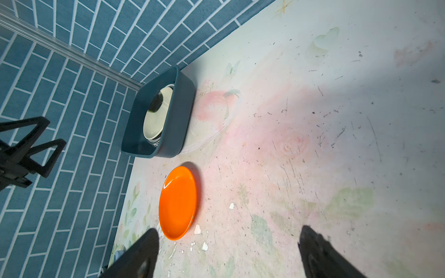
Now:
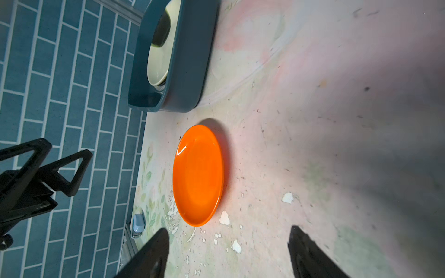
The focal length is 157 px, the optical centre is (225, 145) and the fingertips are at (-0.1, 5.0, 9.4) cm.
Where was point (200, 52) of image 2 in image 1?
[183, 119]
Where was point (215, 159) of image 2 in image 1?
[191, 188]
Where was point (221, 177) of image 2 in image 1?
[195, 200]
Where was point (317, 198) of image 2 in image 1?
[244, 203]
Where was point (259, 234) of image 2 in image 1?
[217, 233]
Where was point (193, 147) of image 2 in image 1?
[175, 181]
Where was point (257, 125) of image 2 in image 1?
[216, 165]
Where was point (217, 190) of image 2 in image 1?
[192, 209]
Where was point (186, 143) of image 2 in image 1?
[170, 179]
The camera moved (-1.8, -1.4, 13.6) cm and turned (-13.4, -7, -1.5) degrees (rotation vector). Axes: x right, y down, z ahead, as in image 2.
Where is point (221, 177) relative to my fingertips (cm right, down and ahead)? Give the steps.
In image 1: (195, 200)
Lens distortion: small, but non-square pixels can throw off triangulation
Depth by eye ≈ 21.3 cm
Right of the camera ≈ -0.7 cm
Down from the camera ≈ 4.1 cm
Offset = (right, down, depth) - fingertips = (-0.7, 4.1, 21.3) - (-0.1, 5.0, 9.4) = (-0.6, -0.9, 11.9) cm
Is that point where the fingertips would close? no
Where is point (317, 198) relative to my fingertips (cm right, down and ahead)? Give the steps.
In image 1: (244, 203)
Lens distortion: small
Corrected for the turn = (244, 203) rotated by (13.4, 7, 1.5) degrees = (261, 165)
Parallax in x = 261 - 317 = -56 px
Pixels from centre = 261 - 225 = 36 px
Depth = (focal length × move right - pixels from centre × move ahead) / parallax = (157 × (-1.8) - 36 × 13.6) / (-56) = (-282.6 - 489.6) / (-56) = -772.2 / (-56) = 13.8 cm
Right of the camera ≈ 8.1 cm
Down from the camera ≈ 4.4 cm
Offset = (right, down, depth) - fingertips = (8.1, 4.4, 13.8) - (-0.1, 5.0, 9.4) = (8.2, -0.6, 4.4) cm
Is that point where the fingertips would close? no
